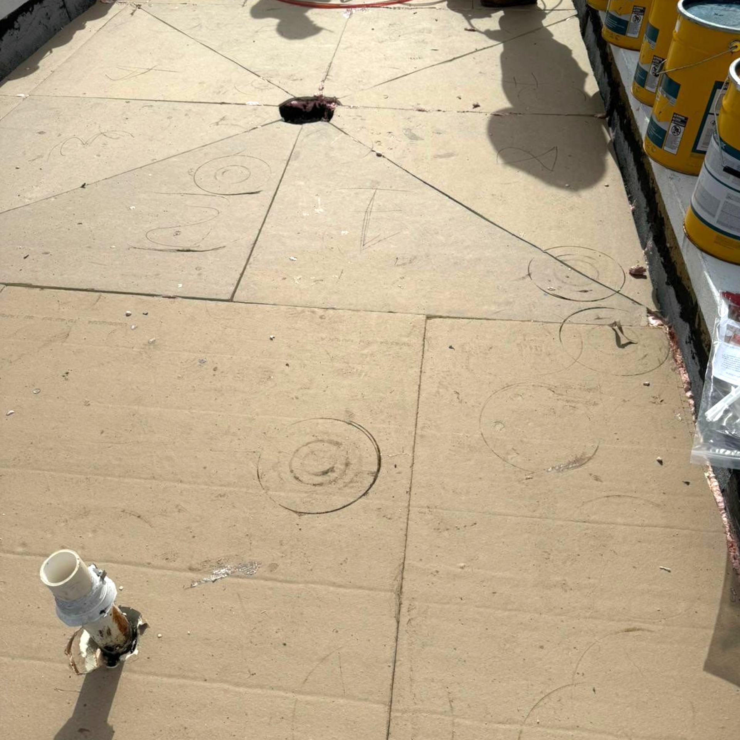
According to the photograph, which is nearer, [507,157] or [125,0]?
[507,157]

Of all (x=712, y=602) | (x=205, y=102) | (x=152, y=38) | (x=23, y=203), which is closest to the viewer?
(x=712, y=602)

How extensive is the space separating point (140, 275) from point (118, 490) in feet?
3.75

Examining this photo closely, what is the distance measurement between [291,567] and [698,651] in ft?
3.67

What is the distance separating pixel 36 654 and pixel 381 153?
2904 millimetres

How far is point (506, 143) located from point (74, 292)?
7.94ft

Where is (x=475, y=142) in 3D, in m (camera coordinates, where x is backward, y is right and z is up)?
(-3.81, 0.60, 1.28)

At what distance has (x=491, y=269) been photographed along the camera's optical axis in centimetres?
295

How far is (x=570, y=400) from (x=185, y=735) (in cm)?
158

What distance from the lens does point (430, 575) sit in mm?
1938

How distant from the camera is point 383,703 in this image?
1700mm

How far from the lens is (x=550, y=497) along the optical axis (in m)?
2.11

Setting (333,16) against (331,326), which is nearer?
(331,326)

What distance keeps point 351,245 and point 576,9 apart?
3545 millimetres

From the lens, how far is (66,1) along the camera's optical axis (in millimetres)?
5203

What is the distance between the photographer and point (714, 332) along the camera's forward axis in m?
2.21

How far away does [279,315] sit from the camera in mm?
2748

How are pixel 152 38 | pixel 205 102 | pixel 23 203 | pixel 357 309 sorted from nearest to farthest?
pixel 357 309, pixel 23 203, pixel 205 102, pixel 152 38

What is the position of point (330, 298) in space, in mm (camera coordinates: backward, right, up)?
(-2820, -163, 298)

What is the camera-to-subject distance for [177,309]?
9.12 feet

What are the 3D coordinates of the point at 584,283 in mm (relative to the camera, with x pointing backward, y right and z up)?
(-2875, 911, 367)

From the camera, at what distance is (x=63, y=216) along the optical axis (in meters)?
3.30

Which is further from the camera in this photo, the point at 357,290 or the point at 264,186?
the point at 264,186
